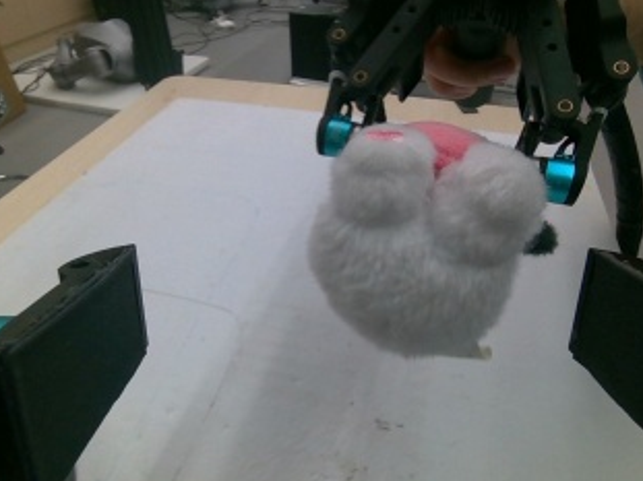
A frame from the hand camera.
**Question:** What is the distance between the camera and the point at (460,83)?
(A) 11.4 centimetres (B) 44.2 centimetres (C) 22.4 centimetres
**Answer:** (C)

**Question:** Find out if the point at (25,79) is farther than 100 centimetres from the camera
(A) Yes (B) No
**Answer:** (A)

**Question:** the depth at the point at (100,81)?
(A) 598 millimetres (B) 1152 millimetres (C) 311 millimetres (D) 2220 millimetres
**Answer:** (D)

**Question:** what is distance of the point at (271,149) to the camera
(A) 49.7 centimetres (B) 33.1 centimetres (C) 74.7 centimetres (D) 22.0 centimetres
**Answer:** (A)

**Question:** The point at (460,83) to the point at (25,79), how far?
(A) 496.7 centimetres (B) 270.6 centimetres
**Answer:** (B)

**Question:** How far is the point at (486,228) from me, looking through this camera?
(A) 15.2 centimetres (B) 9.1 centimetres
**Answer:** (B)

